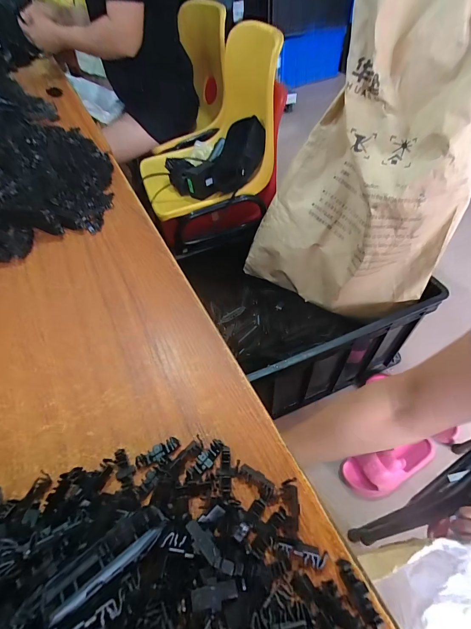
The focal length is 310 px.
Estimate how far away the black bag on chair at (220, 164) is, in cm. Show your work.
Edge pixels: (170, 182), (265, 130)
Physical size ≈ 28.9 cm
Size in pixels = √((265 − 170)² + (182 − 130)²) = 108 px
Distance from the camera = focal length × physical size / size in pixels = 310 × 28.9 / 108 = 83.0 cm
